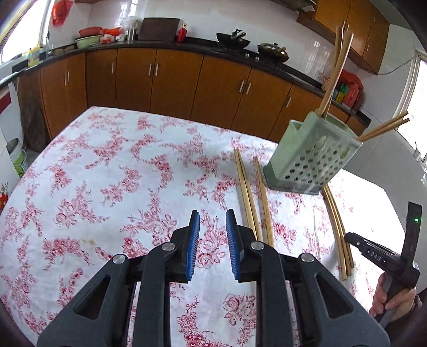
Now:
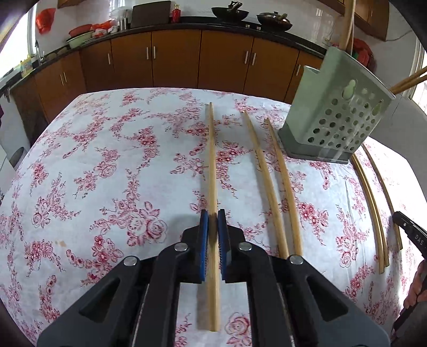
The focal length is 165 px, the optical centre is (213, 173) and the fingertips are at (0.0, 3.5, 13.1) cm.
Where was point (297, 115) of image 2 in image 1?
[279, 158]
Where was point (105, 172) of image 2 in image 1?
[129, 187]
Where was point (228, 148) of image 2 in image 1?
[224, 179]
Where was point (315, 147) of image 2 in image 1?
[290, 182]
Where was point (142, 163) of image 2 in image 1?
[160, 185]
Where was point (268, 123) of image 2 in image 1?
[256, 161]
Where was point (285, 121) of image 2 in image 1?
[270, 160]
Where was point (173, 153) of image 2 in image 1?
[184, 180]
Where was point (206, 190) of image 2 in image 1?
[209, 210]
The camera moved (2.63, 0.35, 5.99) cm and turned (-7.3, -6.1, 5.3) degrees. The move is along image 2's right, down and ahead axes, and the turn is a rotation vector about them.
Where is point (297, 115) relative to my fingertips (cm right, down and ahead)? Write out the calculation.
Match in image 1: (279, 158)
Lens distortion: too large to triangulate
Estimated depth ≈ 16.5 cm
Right of the camera ≈ 9.9 cm
Down from the camera ≈ -6.8 cm
Offset = (right, down, depth) − fingertips = (9.9, -6.8, 16.5) − (0.0, 3.5, 13.1) = (9.9, -10.3, 3.4) cm
Would closing now pinch that exact spot? no
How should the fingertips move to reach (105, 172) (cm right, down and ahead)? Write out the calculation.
Match in image 1: (129, 187)
Lens distortion: too large to triangulate
Estimated depth ≈ 14.3 cm
Right of the camera ≈ -11.1 cm
Down from the camera ≈ -0.1 cm
Offset = (right, down, depth) − fingertips = (-11.1, -0.1, 14.3) − (0.0, 3.5, 13.1) = (-11.1, -3.6, 1.2) cm
Would closing now pinch that exact spot? no
